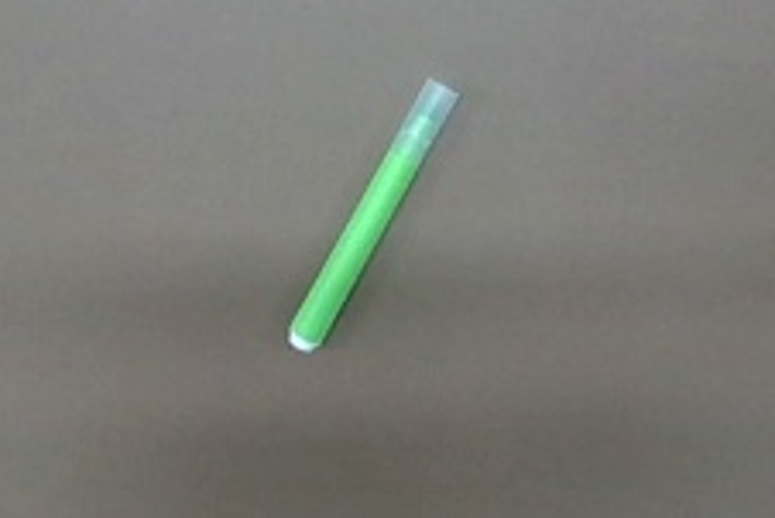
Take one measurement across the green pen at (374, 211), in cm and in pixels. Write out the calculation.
Real size ≈ 13.2 cm
Edge pixels: (298, 349), (443, 88)
Apparent size = √((443 - 298)² + (349 - 88)²) = 299 px
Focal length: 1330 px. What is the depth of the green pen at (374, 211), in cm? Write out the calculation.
Depth = focal length · real size / apparent size = 1330 · 13.2 / 299 = 58.7 cm
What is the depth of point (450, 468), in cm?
60.5
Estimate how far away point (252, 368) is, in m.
0.599
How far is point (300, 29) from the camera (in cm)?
57.4
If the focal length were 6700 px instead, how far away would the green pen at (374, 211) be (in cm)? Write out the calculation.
Depth = focal length · real size / apparent size = 6700 · 13.2 / 299 = 295.8 cm
